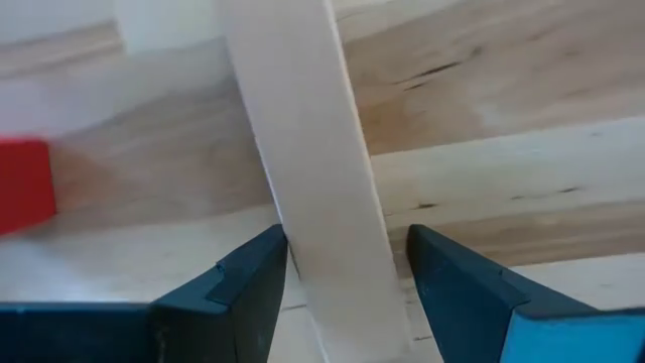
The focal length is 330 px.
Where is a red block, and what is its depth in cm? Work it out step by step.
Location: (21, 187)
Endpoints: (28, 138), (28, 226)
Apparent size = 226 − 138 = 88 px
True size ≈ 2.9 cm
Depth = focal length × true size / apparent size = 330 × 2.9 / 88 = 10.9 cm
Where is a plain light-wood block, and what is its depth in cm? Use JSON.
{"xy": [323, 172], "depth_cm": 9.2}
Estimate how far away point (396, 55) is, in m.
0.096
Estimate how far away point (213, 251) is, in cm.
11.6
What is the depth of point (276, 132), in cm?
9.1
